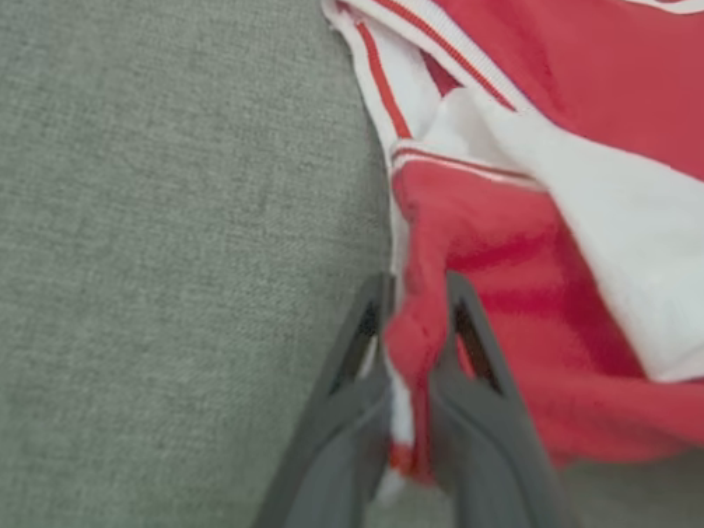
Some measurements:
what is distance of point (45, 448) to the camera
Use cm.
10.5

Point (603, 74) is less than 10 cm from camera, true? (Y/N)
N

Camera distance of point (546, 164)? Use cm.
12.5

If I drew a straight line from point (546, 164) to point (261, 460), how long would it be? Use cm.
7.3

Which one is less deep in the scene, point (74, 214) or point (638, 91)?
point (74, 214)

